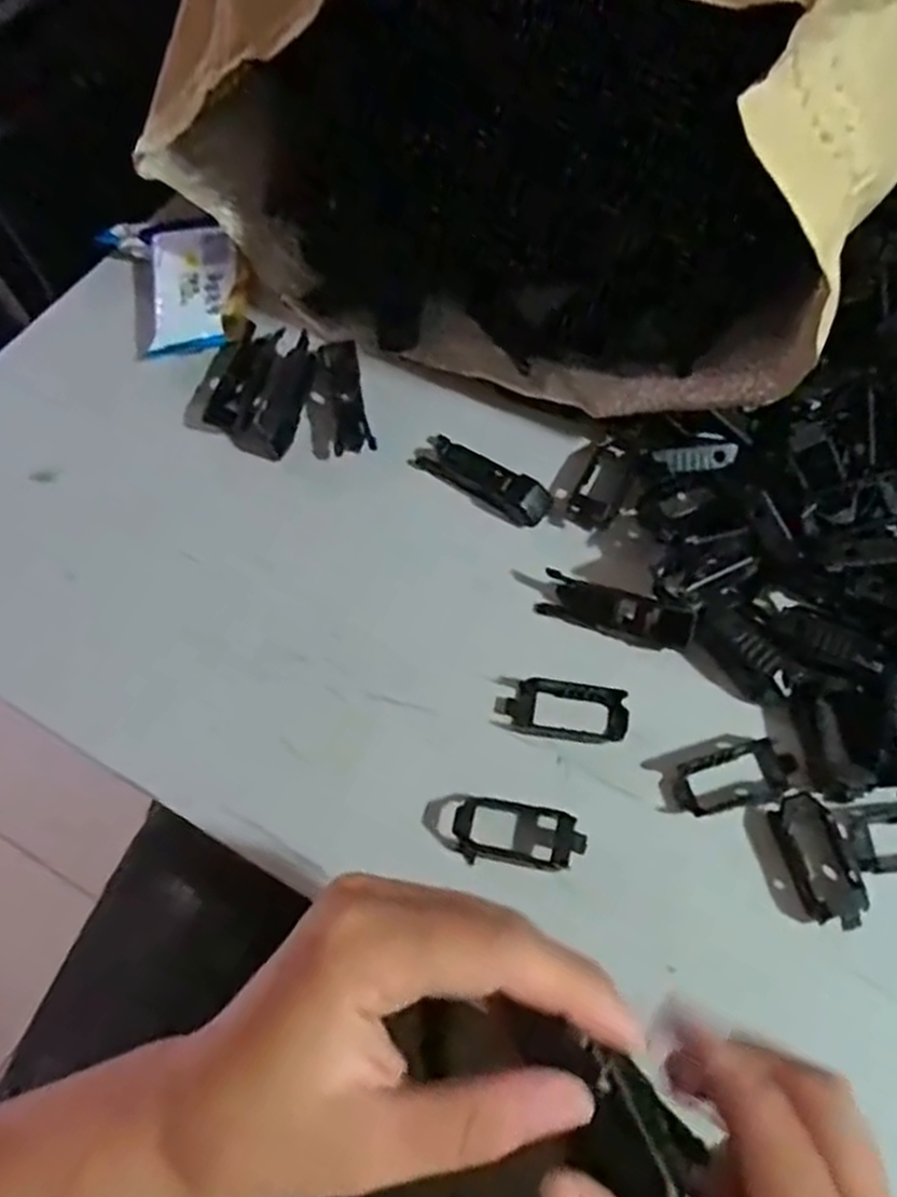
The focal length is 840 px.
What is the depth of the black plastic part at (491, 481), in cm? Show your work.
Endpoints: (426, 443), (547, 516)
Real size: about 6.7 cm
Size in the image = sqrt((547 - 426)^2 + (516 - 443)^2) = 141 px
Distance = focal length * real size / size in the image = 840 * 6.7 / 141 = 39.9 cm
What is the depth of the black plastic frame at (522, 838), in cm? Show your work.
Endpoints: (450, 827), (586, 841)
Real size: about 5.3 cm
Size in the image = sqrt((586 - 450)^2 + (841 - 827)^2) = 137 px
Distance = focal length * real size / size in the image = 840 * 5.3 / 137 = 32.5 cm
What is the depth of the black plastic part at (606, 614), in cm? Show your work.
Endpoints: (554, 595), (693, 634)
Real size: about 6.3 cm
Size in the image = sqrt((693 - 554)^2 + (634 - 595)^2) = 144 px
Distance = focal length * real size / size in the image = 840 * 6.3 / 144 = 36.8 cm
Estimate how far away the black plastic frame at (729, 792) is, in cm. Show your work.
Endpoints: (670, 789), (795, 764)
Real size: about 5.1 cm
Size in the image = sqrt((795 - 670)^2 + (789 - 764)^2) = 127 px
Distance = focal length * real size / size in the image = 840 * 5.1 / 127 = 33.7 cm
